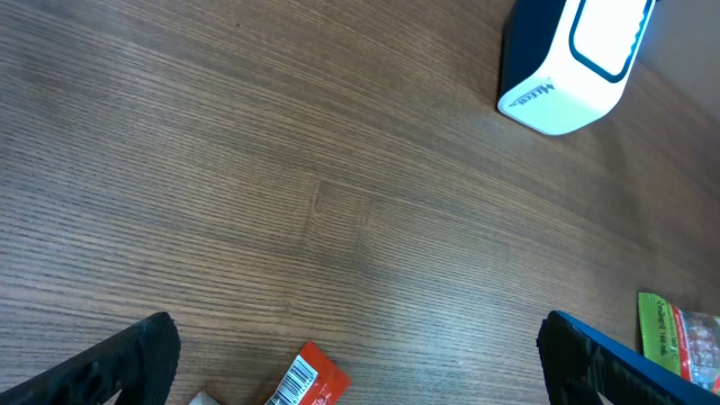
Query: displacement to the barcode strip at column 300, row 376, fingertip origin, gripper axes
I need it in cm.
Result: left: 3.2 centimetres, down: 9.9 centimetres, forward: 6.5 centimetres
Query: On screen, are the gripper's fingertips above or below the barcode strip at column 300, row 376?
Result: above
